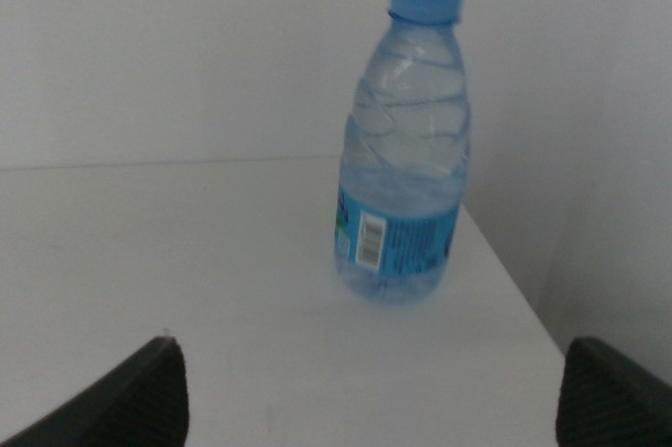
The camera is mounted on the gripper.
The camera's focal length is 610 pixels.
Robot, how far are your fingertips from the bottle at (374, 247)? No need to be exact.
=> 191 mm
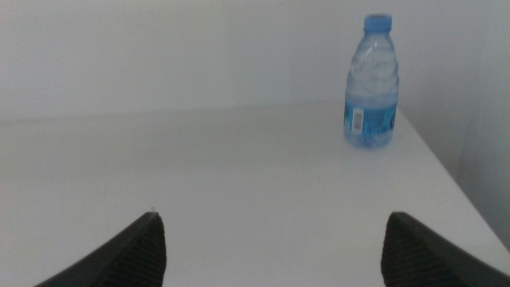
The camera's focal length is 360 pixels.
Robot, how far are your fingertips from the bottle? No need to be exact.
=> 363 mm
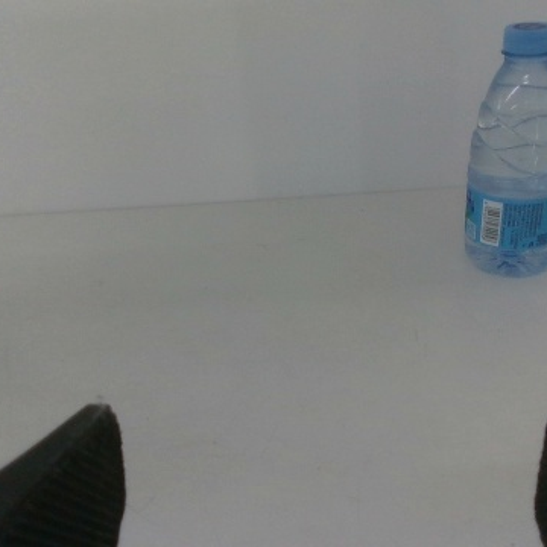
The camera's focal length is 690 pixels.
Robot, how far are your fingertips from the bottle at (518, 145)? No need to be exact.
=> 362 mm
